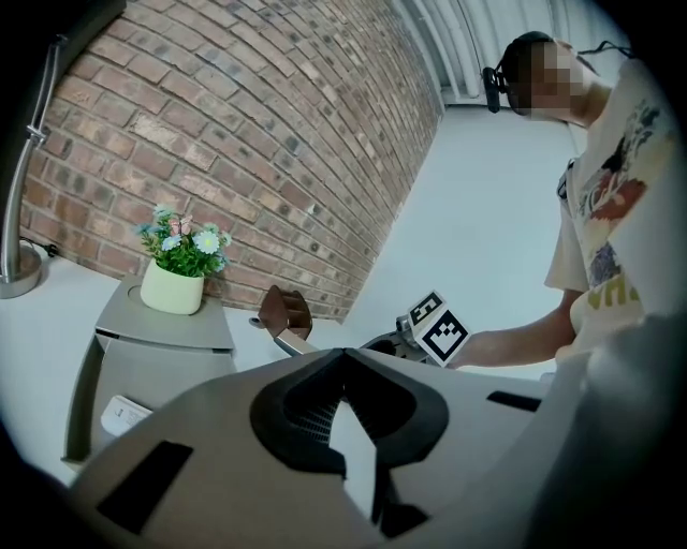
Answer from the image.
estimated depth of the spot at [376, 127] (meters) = 0.550
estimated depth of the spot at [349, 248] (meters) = 0.729
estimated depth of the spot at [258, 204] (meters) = 0.401
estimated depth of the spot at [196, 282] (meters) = 0.249
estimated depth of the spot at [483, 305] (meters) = 0.576
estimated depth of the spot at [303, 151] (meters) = 0.418
